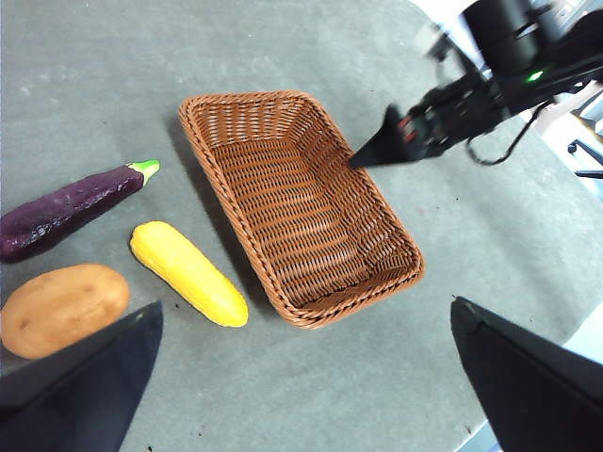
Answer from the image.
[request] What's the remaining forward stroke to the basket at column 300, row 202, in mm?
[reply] 397 mm.
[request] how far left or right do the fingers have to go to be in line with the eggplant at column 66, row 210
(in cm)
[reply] Left: 21.6 cm.
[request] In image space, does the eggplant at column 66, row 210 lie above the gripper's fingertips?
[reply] Yes.
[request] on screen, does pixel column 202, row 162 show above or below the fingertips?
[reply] Above.
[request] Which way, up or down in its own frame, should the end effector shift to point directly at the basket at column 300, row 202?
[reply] Down.
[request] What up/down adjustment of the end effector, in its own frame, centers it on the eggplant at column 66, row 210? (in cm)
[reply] Down: 4.9 cm.
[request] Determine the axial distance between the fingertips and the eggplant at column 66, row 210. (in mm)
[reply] 250 mm.
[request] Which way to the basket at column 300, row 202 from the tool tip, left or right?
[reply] Left.
